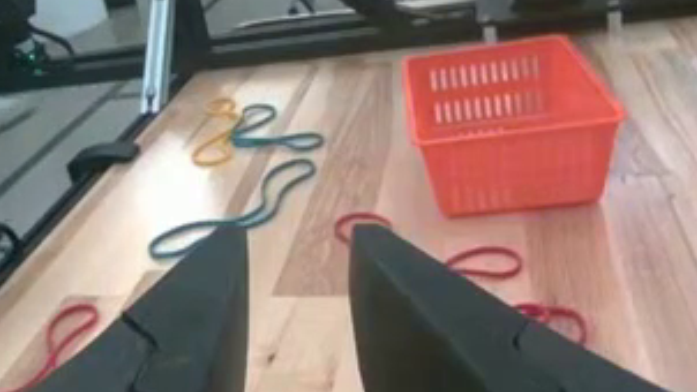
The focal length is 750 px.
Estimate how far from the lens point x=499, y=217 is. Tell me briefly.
About 0.456 metres from the camera.

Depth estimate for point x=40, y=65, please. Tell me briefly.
Close to 0.848 metres.

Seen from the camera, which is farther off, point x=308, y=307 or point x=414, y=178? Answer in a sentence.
It would be point x=414, y=178.

